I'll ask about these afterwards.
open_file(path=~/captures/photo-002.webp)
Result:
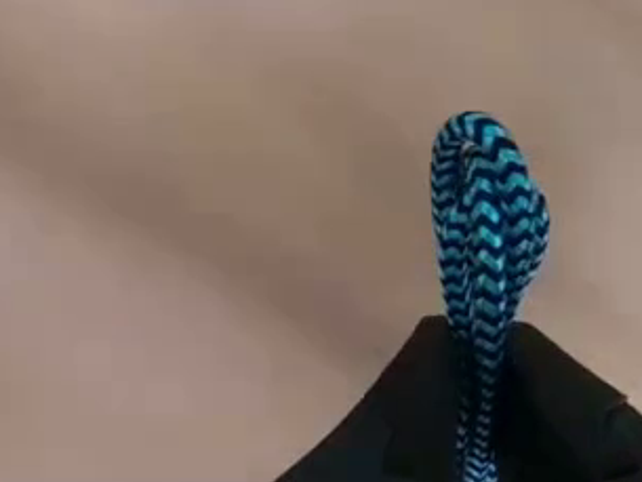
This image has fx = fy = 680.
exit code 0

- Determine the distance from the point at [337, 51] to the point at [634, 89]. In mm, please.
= 48
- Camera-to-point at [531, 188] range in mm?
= 89
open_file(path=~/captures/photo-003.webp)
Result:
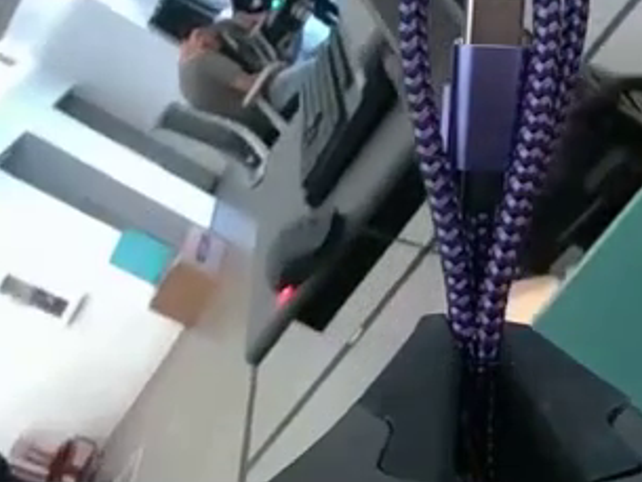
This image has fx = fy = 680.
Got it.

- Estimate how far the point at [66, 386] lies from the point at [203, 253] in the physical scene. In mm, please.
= 1433
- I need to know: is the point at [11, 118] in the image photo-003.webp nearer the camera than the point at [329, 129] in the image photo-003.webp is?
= no
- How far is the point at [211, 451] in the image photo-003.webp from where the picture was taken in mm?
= 3667
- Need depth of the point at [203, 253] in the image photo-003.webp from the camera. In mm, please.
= 5697
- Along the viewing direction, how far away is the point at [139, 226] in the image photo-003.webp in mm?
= 5713
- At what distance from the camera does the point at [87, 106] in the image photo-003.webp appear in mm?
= 5631
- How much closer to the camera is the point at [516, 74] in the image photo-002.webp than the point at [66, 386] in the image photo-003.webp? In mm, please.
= 5444
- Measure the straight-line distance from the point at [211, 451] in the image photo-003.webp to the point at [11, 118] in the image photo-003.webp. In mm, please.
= 3253
